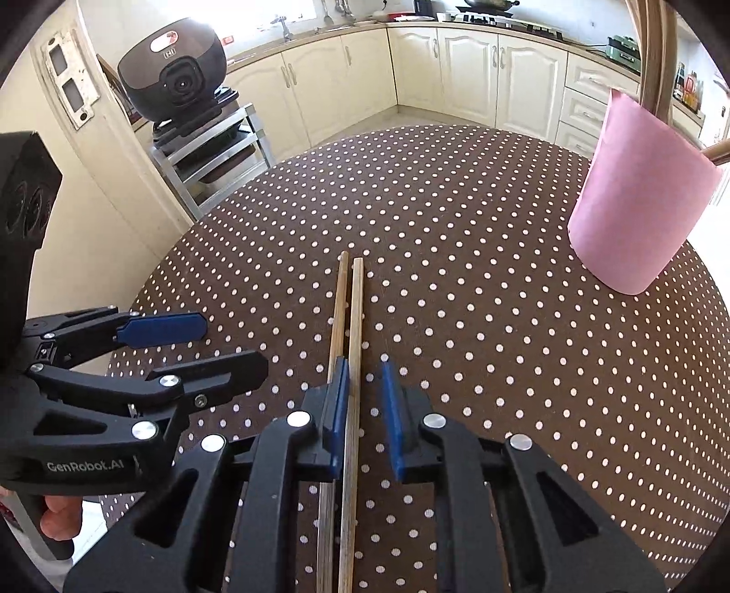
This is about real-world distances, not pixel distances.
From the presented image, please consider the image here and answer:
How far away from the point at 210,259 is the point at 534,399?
234 mm

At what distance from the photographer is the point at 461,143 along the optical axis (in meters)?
0.231

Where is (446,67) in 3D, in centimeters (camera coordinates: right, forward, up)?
(51.9, 126.9, 143.6)

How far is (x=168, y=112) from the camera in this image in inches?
18.38

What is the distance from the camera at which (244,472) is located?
0.061 metres

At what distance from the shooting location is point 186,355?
153mm

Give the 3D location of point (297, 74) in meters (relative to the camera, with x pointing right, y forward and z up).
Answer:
(-0.355, 1.134, 1.197)

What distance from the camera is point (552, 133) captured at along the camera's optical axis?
1142 millimetres

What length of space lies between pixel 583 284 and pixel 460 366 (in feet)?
0.322

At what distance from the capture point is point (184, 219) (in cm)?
30.7

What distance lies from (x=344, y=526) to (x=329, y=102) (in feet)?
5.991

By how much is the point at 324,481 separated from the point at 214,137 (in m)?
0.846

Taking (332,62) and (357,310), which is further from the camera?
(332,62)

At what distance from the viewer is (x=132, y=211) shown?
0.230 meters

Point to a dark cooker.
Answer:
[175, 68]

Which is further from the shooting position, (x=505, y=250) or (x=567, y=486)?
(x=505, y=250)

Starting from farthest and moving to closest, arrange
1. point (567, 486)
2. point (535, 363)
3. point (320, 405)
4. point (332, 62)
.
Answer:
point (332, 62)
point (535, 363)
point (320, 405)
point (567, 486)

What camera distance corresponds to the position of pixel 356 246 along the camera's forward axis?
0.177 metres
